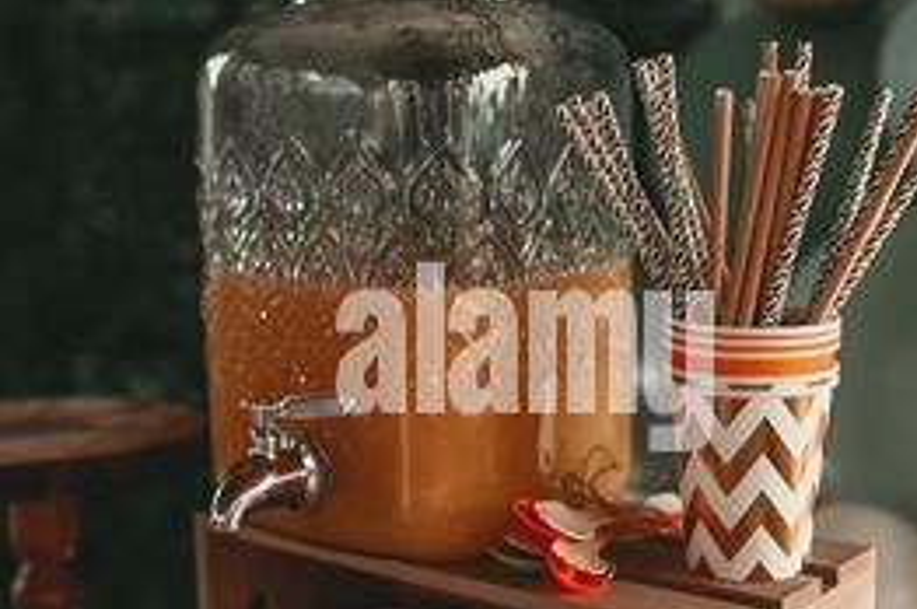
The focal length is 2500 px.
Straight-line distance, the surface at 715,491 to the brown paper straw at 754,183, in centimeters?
About 13 cm.
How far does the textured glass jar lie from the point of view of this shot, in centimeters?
About 111 cm.
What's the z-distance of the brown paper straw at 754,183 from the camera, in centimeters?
About 103 cm.
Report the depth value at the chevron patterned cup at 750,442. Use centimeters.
About 105 cm.
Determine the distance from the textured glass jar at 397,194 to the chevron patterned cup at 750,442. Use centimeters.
About 20 cm.
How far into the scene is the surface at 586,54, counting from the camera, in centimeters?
About 116 cm.
